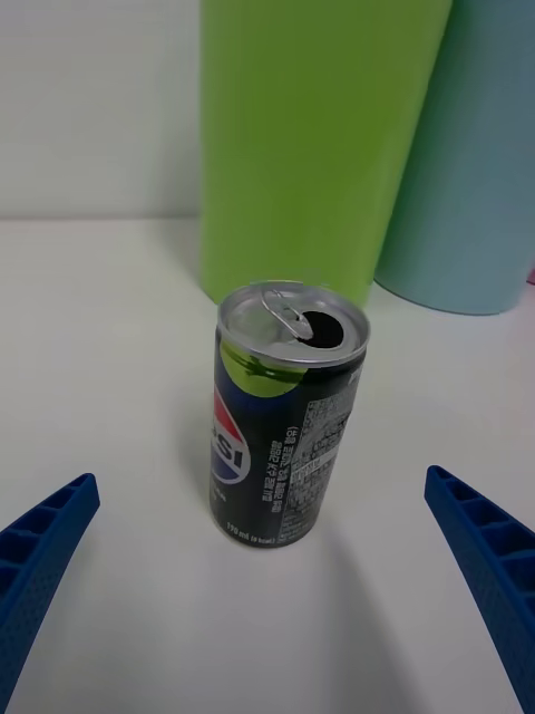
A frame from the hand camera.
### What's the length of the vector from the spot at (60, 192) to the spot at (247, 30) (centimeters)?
29.9 centimeters.

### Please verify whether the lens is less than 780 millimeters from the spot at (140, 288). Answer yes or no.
Yes.

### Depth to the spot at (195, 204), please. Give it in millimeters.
499 millimeters.

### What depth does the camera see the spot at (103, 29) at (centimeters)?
38.6 centimeters.

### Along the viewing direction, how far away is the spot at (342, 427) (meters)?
0.166 meters.

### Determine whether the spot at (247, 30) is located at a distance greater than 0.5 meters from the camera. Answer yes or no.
No.

